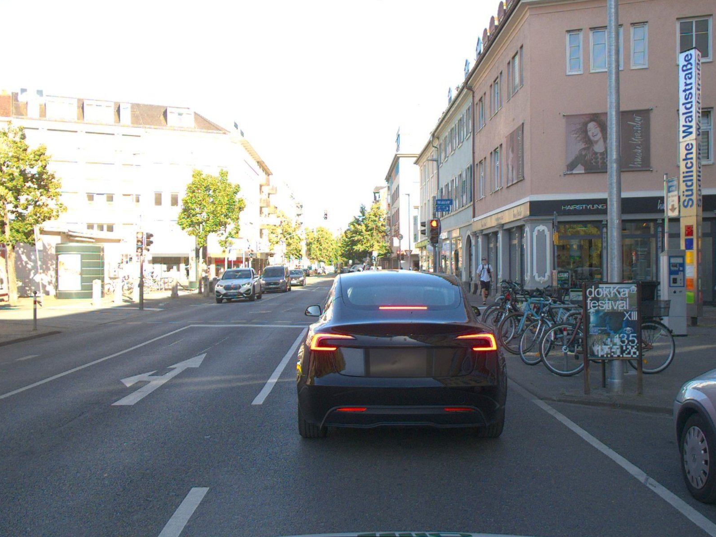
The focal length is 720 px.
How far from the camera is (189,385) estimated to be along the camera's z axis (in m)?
9.40

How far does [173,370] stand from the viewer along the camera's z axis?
35.7ft

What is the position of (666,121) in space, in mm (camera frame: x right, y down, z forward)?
(11068, -5025, 25617)

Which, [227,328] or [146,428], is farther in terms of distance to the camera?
[227,328]

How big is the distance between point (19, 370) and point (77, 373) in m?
1.54

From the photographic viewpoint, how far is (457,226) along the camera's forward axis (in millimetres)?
45774

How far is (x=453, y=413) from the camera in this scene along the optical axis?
5629mm

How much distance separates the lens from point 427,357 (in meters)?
5.74

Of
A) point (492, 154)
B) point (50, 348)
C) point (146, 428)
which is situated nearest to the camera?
point (146, 428)

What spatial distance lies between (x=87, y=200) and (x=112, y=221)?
11.0ft

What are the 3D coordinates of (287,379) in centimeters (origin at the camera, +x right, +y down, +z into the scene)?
(-96, 144, 988)

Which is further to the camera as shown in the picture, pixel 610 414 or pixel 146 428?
pixel 610 414

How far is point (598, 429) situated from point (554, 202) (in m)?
21.1

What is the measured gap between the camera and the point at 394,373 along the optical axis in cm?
570

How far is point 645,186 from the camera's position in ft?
84.8

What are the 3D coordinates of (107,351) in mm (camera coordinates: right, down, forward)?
(-4835, 1513, 14067)

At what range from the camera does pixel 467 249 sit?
141 feet

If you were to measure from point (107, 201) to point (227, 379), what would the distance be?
247 ft

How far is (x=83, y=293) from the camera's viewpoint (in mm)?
36736

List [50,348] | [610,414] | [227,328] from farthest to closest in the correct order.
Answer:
[227,328], [50,348], [610,414]

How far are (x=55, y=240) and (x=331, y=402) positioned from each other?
135ft

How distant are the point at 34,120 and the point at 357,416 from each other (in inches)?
3203

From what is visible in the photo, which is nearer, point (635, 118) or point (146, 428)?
point (146, 428)
